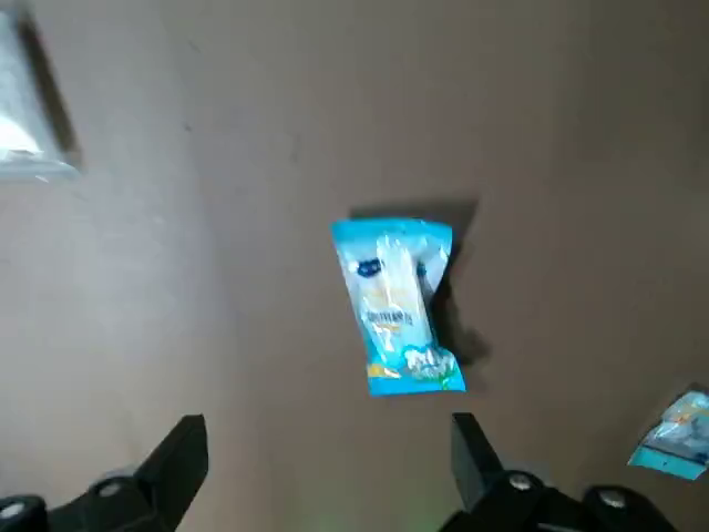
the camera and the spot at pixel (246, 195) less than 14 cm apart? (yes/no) no
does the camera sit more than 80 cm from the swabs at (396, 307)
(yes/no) no
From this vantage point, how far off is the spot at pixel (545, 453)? approx. 43.4 cm
